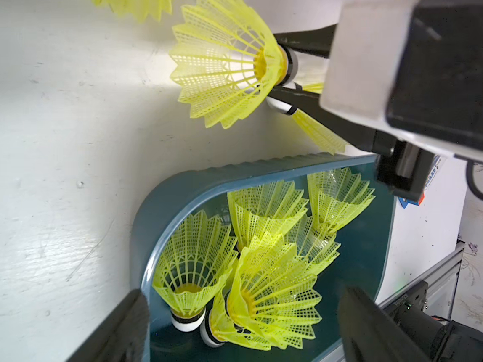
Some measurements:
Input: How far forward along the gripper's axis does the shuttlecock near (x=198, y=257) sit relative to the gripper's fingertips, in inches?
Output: The shuttlecock near (x=198, y=257) is 3.3 in ahead.
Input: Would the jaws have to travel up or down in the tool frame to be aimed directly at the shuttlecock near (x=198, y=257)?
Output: It's down.
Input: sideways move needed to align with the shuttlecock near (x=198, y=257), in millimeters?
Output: Roughly 36 mm left.
